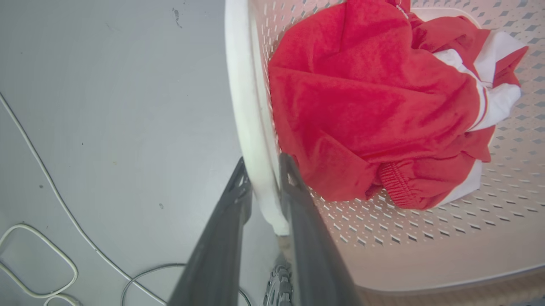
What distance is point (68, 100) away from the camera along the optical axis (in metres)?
0.301

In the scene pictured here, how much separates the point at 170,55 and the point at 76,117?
0.575 ft

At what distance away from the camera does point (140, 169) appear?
30.3cm

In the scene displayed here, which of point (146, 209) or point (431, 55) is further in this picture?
point (146, 209)

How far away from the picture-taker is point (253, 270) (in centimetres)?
30.3

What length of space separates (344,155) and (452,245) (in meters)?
0.109

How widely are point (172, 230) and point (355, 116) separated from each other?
11.60 inches

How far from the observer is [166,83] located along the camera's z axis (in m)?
0.289

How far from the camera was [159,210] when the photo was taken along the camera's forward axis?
1.005 ft

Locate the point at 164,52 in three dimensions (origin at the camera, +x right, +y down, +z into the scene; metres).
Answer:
(-0.148, -0.129, 0.285)

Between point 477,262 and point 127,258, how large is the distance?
1.365 feet

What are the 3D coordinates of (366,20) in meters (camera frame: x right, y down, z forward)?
(0.099, -0.131, 0.215)

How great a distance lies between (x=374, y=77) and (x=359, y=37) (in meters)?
0.050

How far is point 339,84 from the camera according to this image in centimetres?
20.4

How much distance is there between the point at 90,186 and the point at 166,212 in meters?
0.126

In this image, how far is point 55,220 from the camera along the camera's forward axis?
321mm

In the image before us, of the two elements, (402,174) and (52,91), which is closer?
(402,174)

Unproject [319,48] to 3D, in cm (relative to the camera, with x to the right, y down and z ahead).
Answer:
(5.2, -10.5, 22.4)

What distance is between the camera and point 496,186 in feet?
0.623

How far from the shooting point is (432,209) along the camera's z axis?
0.643 feet

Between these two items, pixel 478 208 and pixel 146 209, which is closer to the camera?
pixel 478 208
